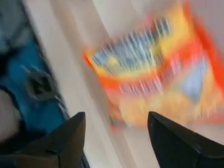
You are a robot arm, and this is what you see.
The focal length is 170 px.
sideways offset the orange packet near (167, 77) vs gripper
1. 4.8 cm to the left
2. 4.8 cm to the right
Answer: 2. 4.8 cm to the right
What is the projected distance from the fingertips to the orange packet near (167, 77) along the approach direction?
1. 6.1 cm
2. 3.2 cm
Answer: 1. 6.1 cm
